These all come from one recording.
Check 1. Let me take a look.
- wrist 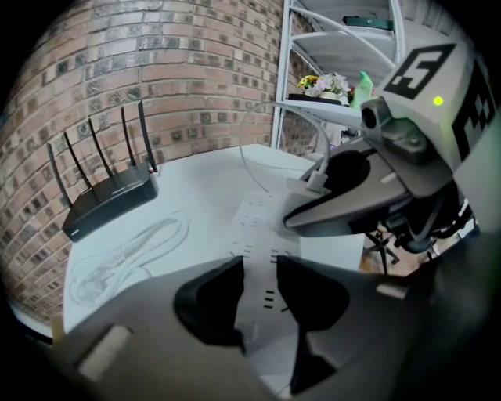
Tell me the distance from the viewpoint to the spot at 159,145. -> around 341 mm
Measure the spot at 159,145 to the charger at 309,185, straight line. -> around 498 mm
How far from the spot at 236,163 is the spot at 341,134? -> around 2088 mm
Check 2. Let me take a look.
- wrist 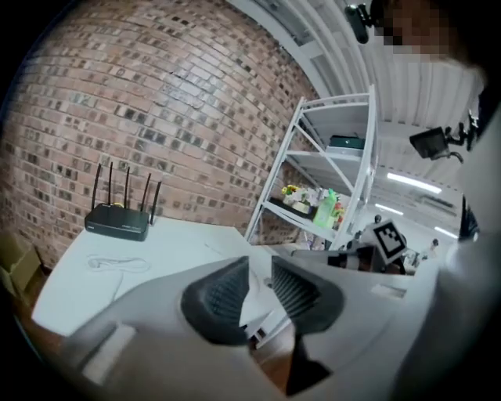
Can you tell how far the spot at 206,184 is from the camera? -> around 652 mm
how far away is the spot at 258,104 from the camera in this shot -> around 660 mm
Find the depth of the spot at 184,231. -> around 534 mm
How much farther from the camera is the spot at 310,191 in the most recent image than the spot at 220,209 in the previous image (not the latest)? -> 509 mm
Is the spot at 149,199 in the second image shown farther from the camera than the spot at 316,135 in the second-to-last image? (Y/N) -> N
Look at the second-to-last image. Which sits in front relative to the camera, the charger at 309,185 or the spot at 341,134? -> the charger at 309,185
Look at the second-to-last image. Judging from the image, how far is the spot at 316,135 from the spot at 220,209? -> around 1457 mm
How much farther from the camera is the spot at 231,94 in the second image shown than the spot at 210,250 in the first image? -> 407 mm
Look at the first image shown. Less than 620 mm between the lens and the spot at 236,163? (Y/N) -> Y
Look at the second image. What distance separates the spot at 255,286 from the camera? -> around 377 mm
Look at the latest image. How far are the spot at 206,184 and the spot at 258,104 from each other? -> around 622 mm
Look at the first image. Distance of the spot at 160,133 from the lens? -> around 323 mm
